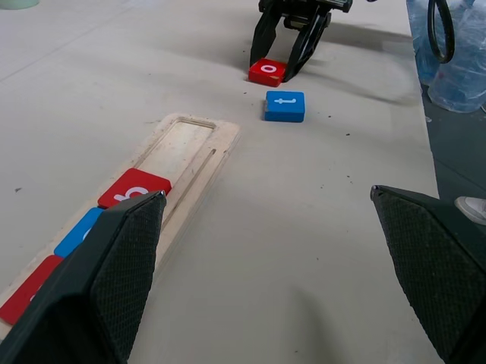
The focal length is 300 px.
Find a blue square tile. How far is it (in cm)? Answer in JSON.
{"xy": [285, 105], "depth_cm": 23.8}
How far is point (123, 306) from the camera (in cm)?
6.8
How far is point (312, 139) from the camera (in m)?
0.222
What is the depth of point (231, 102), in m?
0.258
